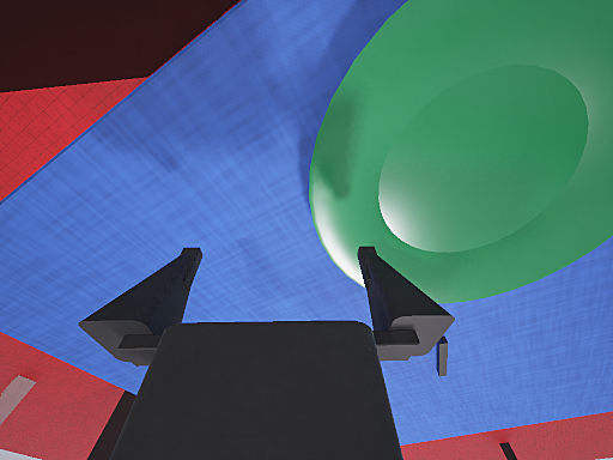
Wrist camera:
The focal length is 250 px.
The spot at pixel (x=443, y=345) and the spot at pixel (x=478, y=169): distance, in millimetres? about 196 mm
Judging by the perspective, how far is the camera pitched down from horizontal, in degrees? about 55°
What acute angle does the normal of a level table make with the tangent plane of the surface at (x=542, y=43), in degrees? about 70°
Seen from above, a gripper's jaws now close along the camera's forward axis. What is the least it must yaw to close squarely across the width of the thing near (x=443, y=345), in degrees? about 73°
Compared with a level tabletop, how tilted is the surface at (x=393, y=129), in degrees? about 20°
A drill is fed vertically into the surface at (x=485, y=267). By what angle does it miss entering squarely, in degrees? about 16°
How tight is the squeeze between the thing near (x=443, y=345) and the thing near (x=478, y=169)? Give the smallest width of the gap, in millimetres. about 78 mm
